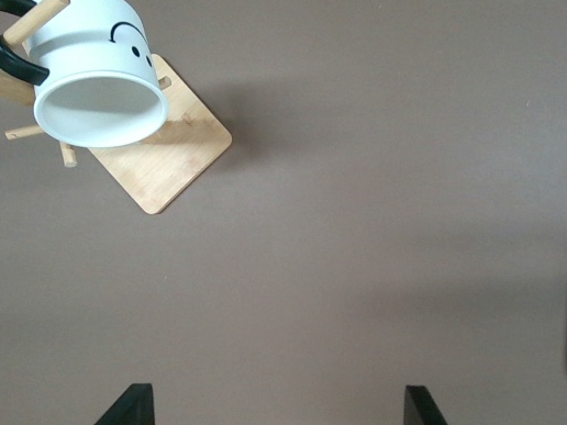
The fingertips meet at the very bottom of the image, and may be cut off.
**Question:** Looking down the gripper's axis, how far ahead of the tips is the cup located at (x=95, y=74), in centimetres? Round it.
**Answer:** 14 cm.

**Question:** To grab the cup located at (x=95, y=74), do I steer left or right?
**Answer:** Left.

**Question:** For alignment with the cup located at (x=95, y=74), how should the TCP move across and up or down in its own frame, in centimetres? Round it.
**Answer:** 14 cm to the left, then 17 cm up.

